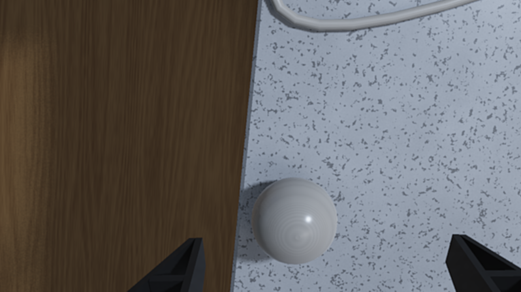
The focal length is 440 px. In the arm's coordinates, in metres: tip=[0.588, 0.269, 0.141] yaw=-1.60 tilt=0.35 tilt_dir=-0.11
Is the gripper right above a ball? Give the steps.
Ball: at (294, 221)
Where the gripper would land: (292, 152)
Offset right in the image ≈ -0.002 m
Offset up in the image ≈ -0.022 m
Image right, in the arm's axes = (cos(yaw), sin(yaw)) = (cos(-1.60), sin(-1.60)) = (-0.029, -1.000)
Image up, in the arm's axes = (-sin(yaw), cos(yaw)) = (1.000, -0.029)
Move = offset right * image right + offset up * image up = -0.002 * (-0.029, -1.000) + (-0.022) * (1.000, -0.029) = (-0.022, 0.003) m
Target = tip + move = (0.588, 0.269) + (-0.022, 0.003) = (0.566, 0.272) m
Distance to move = sqrt((-0.022)^2 + 0.003^2) = 0.022 m
Lined up (within 0.02 m)? 0.022 >= 0.02, so no
